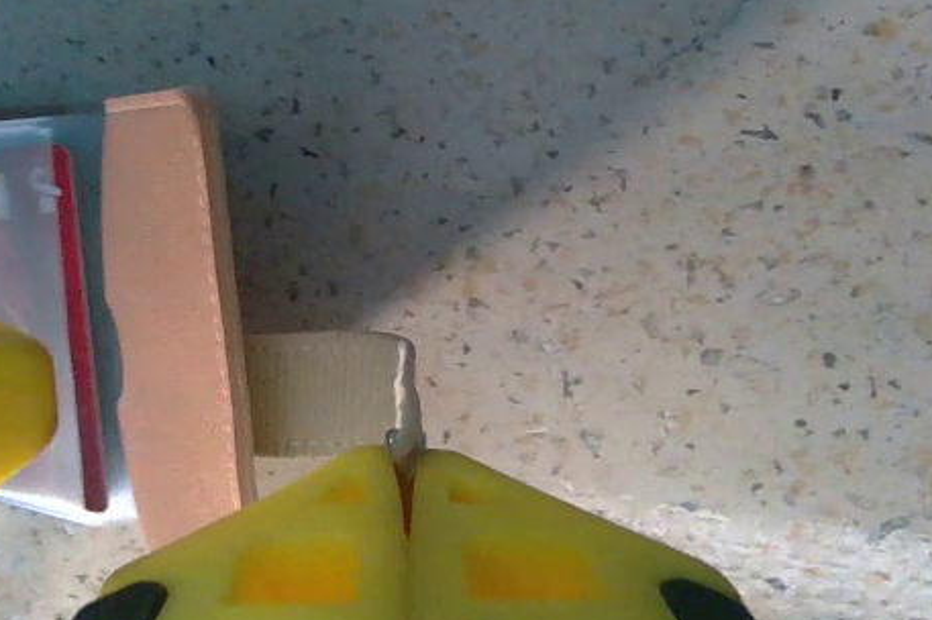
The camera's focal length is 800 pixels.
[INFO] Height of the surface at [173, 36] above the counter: 0.000 m
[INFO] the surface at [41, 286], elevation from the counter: 0.018 m
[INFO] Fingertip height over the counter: 0.061 m
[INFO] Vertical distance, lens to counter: 0.141 m
